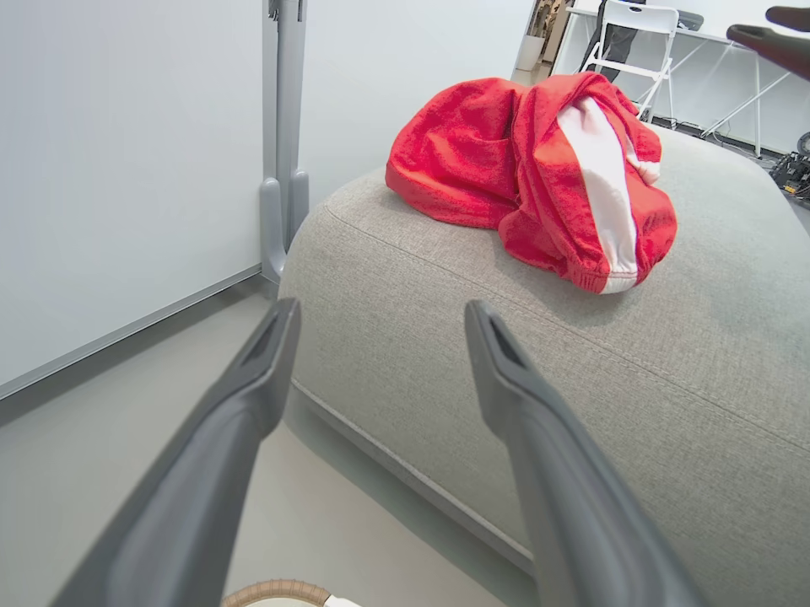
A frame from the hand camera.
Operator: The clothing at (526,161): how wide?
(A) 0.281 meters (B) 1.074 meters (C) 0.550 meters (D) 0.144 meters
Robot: (D) 0.144 meters
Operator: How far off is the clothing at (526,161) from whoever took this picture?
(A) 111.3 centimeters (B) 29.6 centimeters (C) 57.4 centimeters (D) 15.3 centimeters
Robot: (B) 29.6 centimeters
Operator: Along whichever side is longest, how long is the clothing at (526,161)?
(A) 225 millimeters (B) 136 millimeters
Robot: (A) 225 millimeters
